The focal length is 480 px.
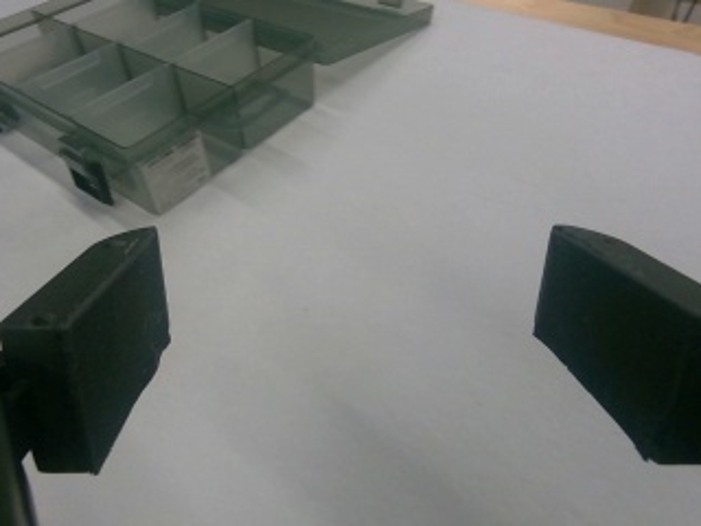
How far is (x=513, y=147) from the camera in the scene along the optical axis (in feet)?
0.846

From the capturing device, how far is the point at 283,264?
0.681 ft

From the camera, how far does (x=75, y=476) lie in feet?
0.483

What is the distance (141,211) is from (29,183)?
74 millimetres

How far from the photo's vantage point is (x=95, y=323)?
0.226ft

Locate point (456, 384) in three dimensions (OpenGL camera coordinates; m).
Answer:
(0.037, -0.042, -0.168)

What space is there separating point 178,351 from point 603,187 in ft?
0.681

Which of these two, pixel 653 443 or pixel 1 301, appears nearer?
pixel 653 443

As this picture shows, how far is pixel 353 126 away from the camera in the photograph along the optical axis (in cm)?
27.7

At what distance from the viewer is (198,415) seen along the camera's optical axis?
0.161m

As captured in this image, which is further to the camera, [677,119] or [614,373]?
[677,119]

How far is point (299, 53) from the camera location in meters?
0.255

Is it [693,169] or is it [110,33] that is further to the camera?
[110,33]

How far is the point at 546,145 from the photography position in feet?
0.849

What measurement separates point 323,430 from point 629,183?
0.620 feet

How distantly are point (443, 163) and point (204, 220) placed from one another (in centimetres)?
12.5

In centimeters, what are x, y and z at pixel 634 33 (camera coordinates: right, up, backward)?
(21.8, 17.7, -38.0)

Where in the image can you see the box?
(128, 84)
